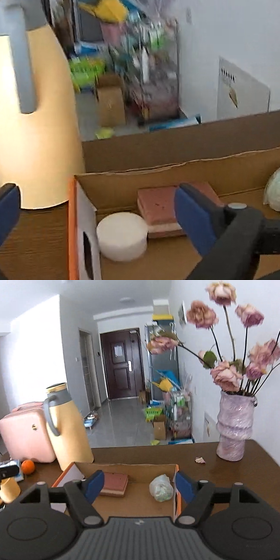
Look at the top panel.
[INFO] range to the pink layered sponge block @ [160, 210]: 44cm.
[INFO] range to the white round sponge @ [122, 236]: 39cm.
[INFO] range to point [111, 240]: 39cm.
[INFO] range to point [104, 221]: 42cm.
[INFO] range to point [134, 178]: 47cm.
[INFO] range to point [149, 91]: 225cm.
